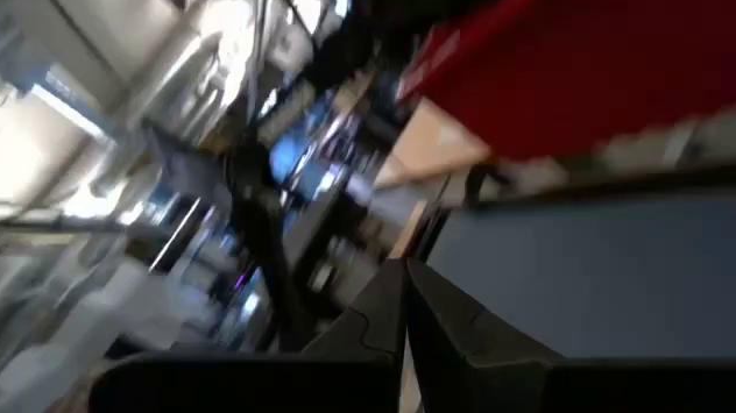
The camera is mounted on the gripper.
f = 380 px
> the depth at the point at column 131, row 140, in inches?
roughly 162.6 inches
> Tell me the distance from the camera to the point at column 624, row 326. Give it in inches.
roughly 12.7 inches
> depth check: the point at column 579, row 164 beyond the point at column 372, row 304?
yes
> Estimate how far from the lens the point at column 479, row 101 is. Give it in inches.
roughly 17.1 inches
> How far does the point at column 615, row 329 lie from the point of view of this shot, in inches?
roughly 12.9 inches
> How far from the camera would you say the point at column 567, row 58 is, in inches?
roughly 13.2 inches
